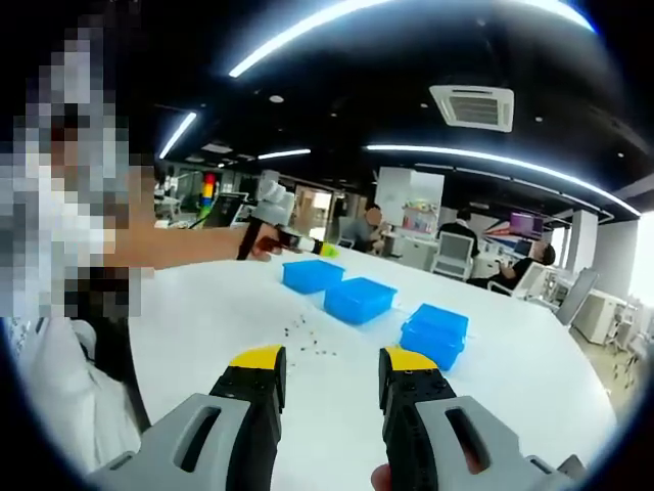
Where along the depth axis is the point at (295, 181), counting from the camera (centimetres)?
444.6 centimetres
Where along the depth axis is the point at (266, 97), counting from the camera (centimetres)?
254.9 centimetres
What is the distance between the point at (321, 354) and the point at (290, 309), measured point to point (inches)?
6.1 inches
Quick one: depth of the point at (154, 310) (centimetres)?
29.5 centimetres
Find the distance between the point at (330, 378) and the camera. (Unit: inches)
10.0 inches
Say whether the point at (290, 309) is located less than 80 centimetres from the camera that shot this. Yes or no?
yes
